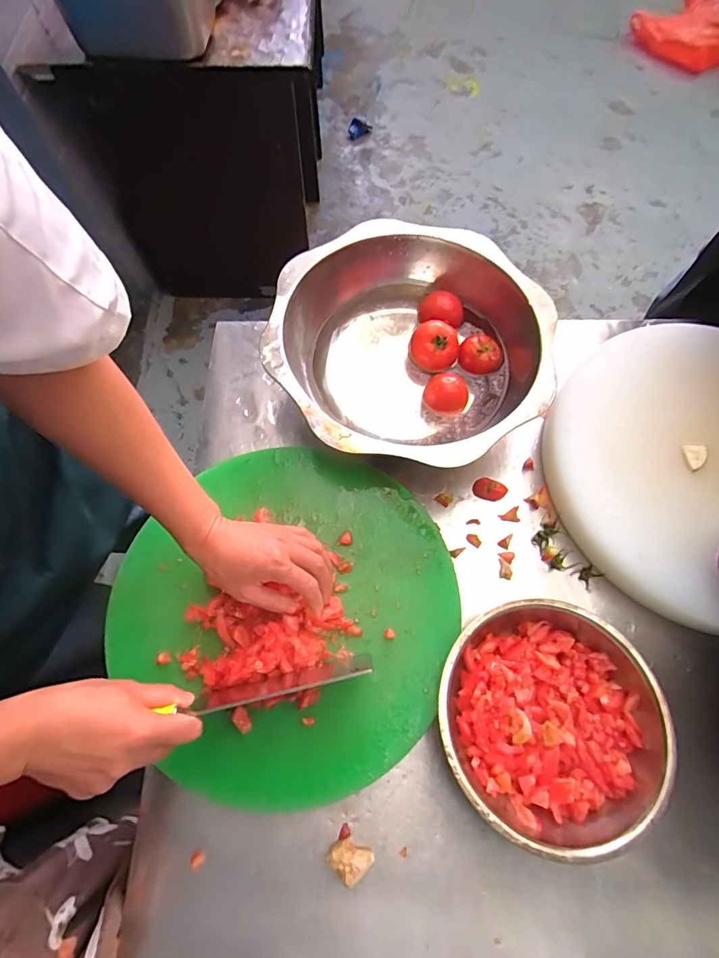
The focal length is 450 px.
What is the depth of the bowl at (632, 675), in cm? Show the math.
Edges: (557, 600), (557, 860)
True span ≈ 27.4 cm
Span in the image = 860 − 600 = 260 px
Depth = focal length × true span ÷ span in the image = 450 × 27.4 ÷ 260 = 47.4 cm
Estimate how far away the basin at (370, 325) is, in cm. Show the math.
Edges: (260, 342), (552, 342)
True span ≈ 43.3 cm
Span in the image = 552 − 260 = 292 px
Depth = focal length × true span ÷ span in the image = 450 × 43.3 ÷ 292 = 66.7 cm
